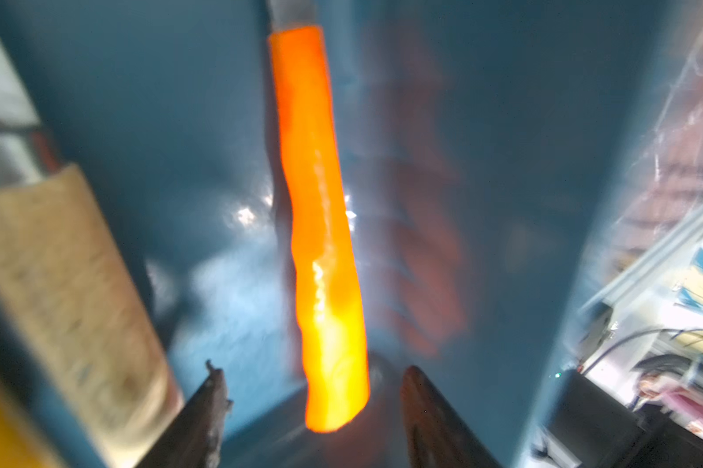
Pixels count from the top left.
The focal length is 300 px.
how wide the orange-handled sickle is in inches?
0.8 inches
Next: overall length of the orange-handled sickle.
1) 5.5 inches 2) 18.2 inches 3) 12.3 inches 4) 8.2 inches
1
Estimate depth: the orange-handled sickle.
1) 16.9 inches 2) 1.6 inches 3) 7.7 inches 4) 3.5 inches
4
